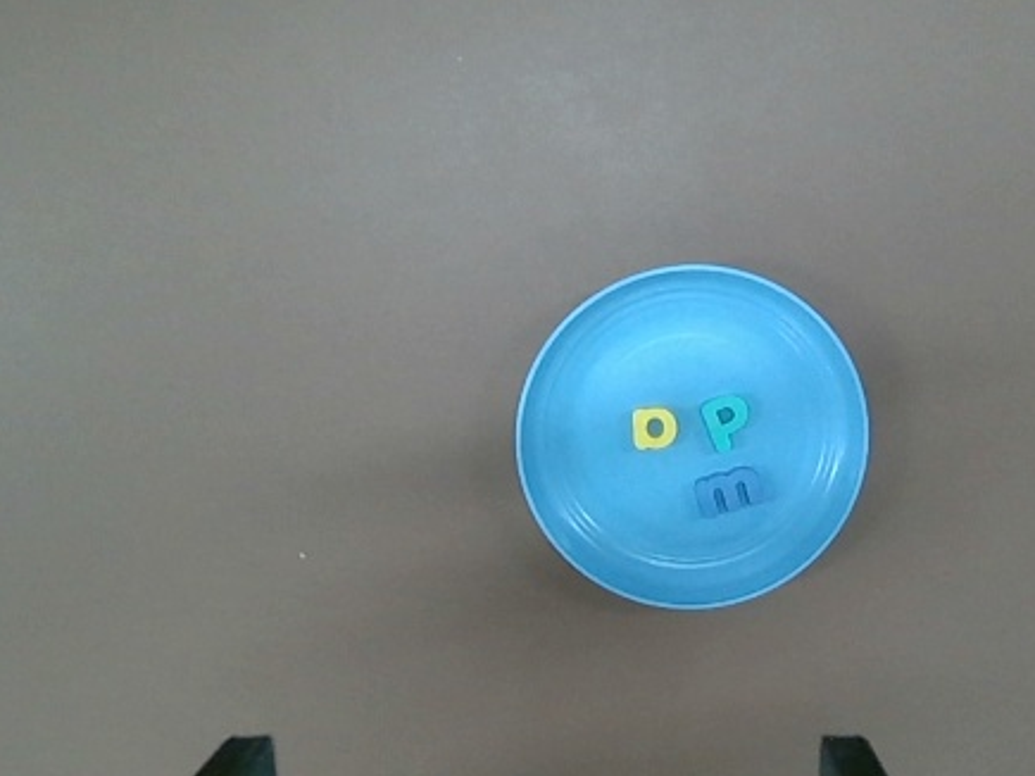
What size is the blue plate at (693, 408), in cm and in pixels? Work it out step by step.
Real size ≈ 19.6 cm
Opposite edges: (517, 437), (867, 437)
Size in pixels = 867 − 517 = 350 px
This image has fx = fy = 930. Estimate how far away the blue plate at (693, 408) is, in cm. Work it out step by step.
Distance from the camera = focal length × real size / size in pixels = 930 × 19.6 / 350 = 52.1 cm
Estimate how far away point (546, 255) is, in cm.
52.3
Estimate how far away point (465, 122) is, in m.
0.510
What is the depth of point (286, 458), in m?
0.542
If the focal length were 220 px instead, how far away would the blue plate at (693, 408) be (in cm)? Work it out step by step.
Distance from the camera = focal length × real size / size in pixels = 220 × 19.6 / 350 = 12.3 cm
